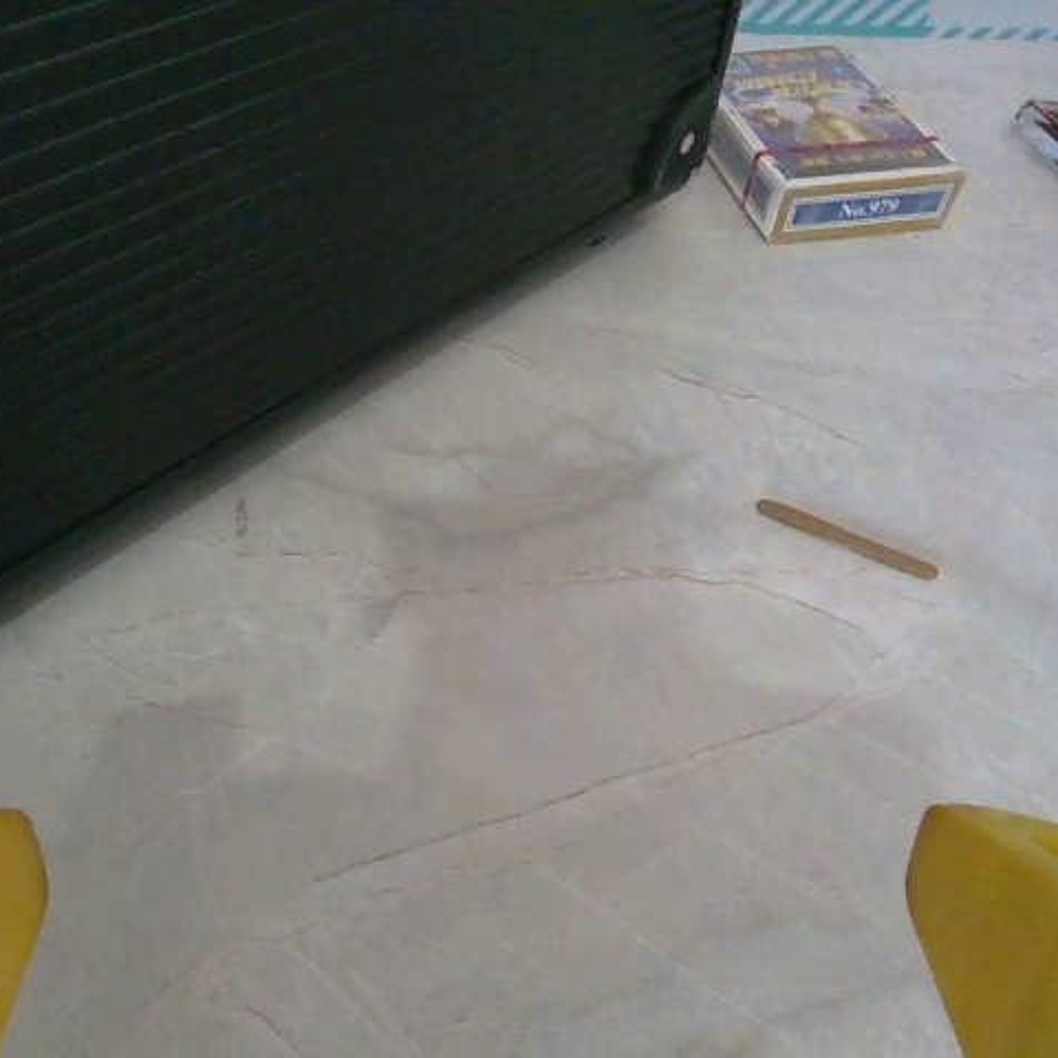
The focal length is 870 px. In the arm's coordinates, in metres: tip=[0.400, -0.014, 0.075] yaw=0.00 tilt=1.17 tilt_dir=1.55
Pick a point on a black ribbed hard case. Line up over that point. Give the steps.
Black ribbed hard case: at (148, 243)
Spot straight below the gripper: (460, 989)
Gap right in the image ~ -0.051 m
Gap up in the image ~ 0.091 m
Image right, in the arm's axes = (cos(yaw), sin(yaw)) = (cos(0.00), sin(0.00)) = (1.000, 0.000)
Image up, in the arm's axes = (-sin(yaw), cos(yaw)) = (0.000, 1.000)
Move = gap right * image right + gap up * image up = -0.051 * (1.000, 0.000) + 0.091 * (0.000, 1.000) = (-0.051, 0.091) m
Target = tip + move = (0.400, -0.014) + (-0.051, 0.091) = (0.349, 0.077) m
Distance to move = sqrt((-0.051)**2 + 0.091**2) = 0.104 m
Lined up before the move (within 0.02 m)? 0.104 >= 0.02, so no
